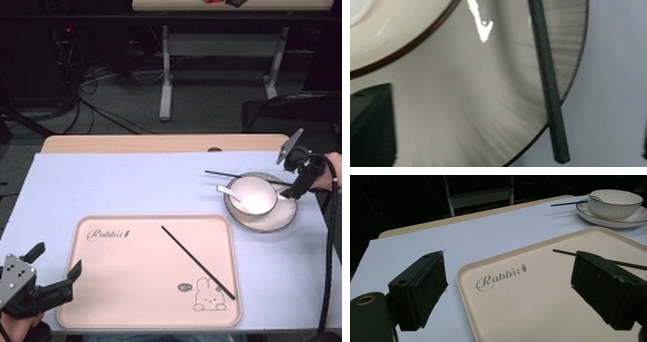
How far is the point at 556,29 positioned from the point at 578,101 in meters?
0.051

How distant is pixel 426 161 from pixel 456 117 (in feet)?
0.085

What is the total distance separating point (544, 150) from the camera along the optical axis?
190mm

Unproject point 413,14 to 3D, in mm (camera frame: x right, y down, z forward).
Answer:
(-35, -29, 137)

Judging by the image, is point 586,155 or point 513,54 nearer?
point 513,54

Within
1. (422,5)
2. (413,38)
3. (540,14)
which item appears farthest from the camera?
(540,14)

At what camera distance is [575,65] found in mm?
159

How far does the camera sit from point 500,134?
6.36 inches

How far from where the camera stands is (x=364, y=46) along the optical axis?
0.455 feet

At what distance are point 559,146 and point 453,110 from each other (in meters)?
0.054

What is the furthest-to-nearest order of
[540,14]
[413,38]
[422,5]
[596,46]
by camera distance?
[596,46] → [540,14] → [422,5] → [413,38]

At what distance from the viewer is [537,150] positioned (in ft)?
0.620

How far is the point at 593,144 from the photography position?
19.8 centimetres

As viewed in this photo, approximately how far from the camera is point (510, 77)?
16.9 centimetres

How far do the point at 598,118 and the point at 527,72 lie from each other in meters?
0.060

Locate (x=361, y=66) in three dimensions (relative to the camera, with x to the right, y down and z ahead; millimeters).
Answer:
(-39, -5, 95)

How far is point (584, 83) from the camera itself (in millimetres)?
195

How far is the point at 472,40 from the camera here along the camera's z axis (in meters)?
0.169

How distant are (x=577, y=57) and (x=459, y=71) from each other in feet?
0.188

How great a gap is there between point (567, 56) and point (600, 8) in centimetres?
5.3

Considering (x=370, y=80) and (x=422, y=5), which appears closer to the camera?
(x=422, y=5)

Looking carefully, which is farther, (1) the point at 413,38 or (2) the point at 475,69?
(2) the point at 475,69

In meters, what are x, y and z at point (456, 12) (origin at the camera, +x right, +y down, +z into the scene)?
(-0.021, -0.035, 0.166)
